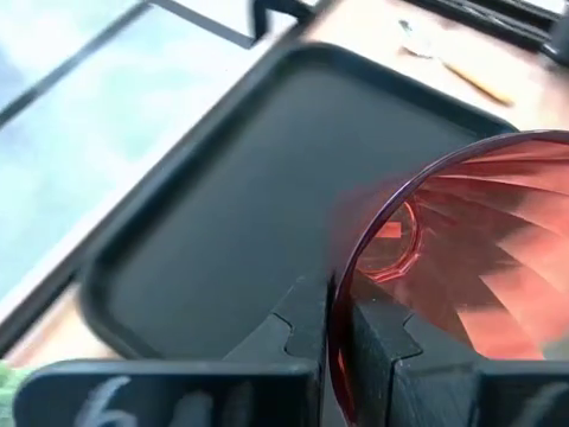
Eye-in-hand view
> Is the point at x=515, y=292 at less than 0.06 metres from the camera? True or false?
false
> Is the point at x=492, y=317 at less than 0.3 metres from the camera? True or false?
true
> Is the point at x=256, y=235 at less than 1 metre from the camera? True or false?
true
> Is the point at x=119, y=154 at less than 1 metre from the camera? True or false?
false
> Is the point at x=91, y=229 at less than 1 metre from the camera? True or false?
true
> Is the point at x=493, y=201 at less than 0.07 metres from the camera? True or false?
false
